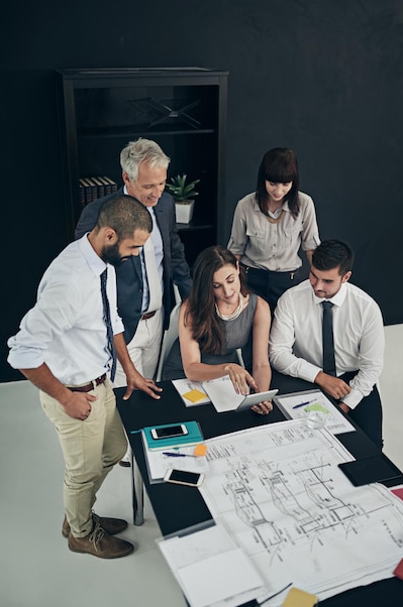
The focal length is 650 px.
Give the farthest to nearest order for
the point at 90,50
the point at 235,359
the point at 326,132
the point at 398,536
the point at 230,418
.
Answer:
the point at 326,132, the point at 90,50, the point at 235,359, the point at 230,418, the point at 398,536

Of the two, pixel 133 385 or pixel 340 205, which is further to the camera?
pixel 340 205

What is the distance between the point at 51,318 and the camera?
2.35m

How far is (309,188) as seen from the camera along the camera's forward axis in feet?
15.7

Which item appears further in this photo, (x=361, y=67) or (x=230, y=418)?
(x=361, y=67)

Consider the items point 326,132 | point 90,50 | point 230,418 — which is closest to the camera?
point 230,418

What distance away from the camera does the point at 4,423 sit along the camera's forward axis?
4091 millimetres

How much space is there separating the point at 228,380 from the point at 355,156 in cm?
263

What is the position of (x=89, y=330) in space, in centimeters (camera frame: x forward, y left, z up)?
(255, 44, -11)

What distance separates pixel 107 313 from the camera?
2.58 m

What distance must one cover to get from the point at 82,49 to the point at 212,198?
3.93ft

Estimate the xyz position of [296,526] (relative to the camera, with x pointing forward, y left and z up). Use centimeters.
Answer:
(205, -30, -71)

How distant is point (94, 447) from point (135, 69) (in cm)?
244

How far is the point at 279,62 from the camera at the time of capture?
4.38 meters

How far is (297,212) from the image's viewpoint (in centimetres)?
380

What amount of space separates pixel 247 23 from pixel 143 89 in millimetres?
821

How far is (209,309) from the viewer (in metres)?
3.00

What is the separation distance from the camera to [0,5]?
3743 mm

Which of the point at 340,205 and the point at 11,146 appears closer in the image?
the point at 11,146

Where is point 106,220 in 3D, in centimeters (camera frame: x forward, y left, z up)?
(251, 37, 32)

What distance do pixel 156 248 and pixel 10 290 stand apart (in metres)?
1.39

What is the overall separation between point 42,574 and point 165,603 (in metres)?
0.58

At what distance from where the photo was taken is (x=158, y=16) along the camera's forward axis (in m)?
4.02
